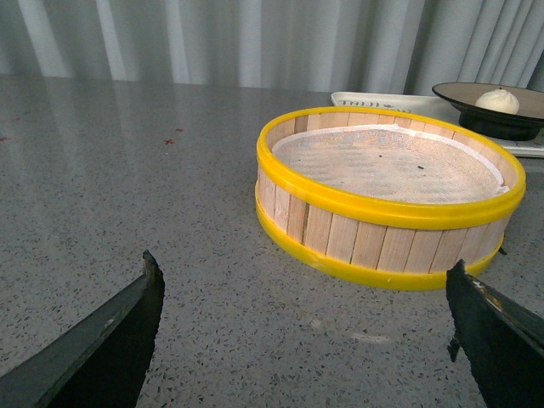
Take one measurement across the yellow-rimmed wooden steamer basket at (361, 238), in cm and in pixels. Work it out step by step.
True size ≈ 18.0 cm
Edge pixels: (257, 177), (508, 219)
Size in pixels = √((508 - 257)² + (219 - 177)²) = 254 px
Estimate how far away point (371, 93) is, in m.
0.70
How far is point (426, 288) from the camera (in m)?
0.23
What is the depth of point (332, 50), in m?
0.68
